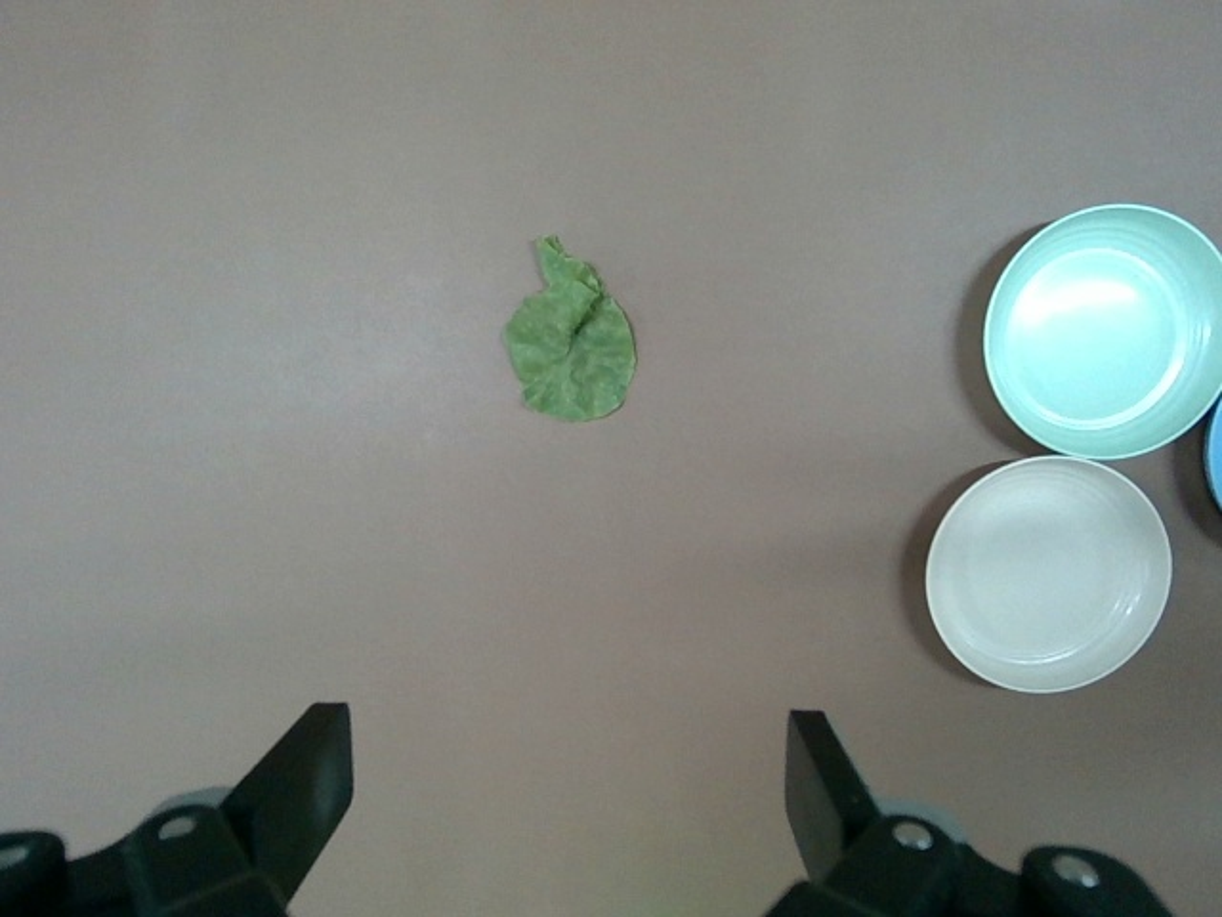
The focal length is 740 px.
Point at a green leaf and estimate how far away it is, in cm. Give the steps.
Location: (569, 344)
Edges: (546, 414), (597, 276)
Apparent size = √((597 - 546)² + (414 - 276)²) = 147 px
Real size ≈ 11.9 cm
Distance = focal length × real size / apparent size = 740 × 11.9 / 147 = 59.9 cm
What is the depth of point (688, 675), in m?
0.641
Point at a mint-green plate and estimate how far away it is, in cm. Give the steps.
Location: (1104, 306)
Edges: (1102, 207), (1102, 457)
Apparent size = 457 - 207 = 250 px
Real size ≈ 19.6 cm
Distance = focal length × real size / apparent size = 740 × 19.6 / 250 = 58.0 cm
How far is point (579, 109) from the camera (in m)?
0.591
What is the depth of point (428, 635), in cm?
64.1
